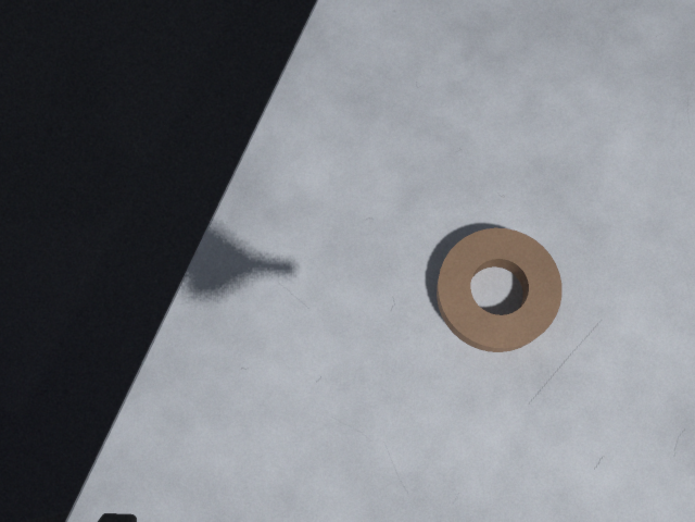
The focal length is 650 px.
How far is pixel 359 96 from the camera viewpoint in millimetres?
415

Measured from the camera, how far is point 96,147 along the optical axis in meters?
1.481

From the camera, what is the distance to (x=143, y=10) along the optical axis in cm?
156.3

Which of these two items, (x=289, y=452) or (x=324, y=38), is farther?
(x=324, y=38)

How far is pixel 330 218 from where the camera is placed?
0.396 m

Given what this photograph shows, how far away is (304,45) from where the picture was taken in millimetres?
428

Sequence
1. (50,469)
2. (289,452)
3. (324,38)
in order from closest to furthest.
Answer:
(289,452) < (324,38) < (50,469)

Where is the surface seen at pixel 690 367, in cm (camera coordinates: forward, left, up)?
(35.5, -19.1, -5.9)

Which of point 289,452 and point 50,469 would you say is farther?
point 50,469

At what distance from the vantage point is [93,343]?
136.6cm

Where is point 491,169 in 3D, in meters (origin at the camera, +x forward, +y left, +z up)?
(0.395, -0.088, 0.056)

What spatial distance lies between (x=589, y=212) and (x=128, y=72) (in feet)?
4.513

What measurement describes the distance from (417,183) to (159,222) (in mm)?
1120

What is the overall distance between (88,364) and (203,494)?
1.095 metres

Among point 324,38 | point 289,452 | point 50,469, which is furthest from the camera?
point 50,469

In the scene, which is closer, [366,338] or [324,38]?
[366,338]

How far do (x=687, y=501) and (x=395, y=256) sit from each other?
206 mm

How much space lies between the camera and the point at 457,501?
1.143 ft

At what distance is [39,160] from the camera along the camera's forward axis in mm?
1485

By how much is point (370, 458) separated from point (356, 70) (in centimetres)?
24.1

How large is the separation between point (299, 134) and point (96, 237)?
1.136 metres

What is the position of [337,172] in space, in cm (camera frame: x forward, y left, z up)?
(40.3, 0.6, 5.5)

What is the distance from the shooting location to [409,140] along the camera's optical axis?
15.91 inches
